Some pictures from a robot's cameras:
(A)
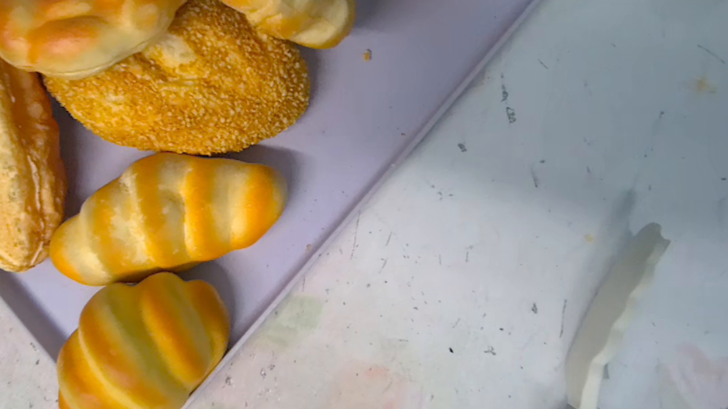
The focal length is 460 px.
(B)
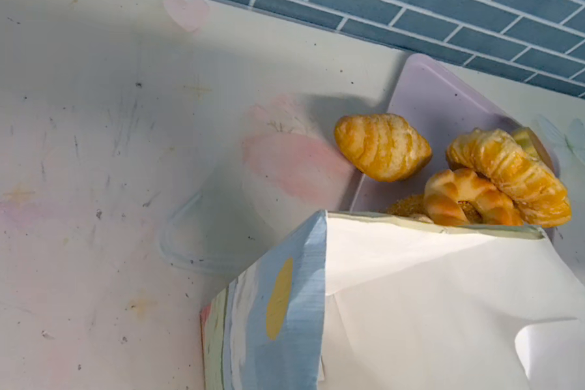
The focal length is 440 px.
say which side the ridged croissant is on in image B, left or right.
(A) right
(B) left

(A)

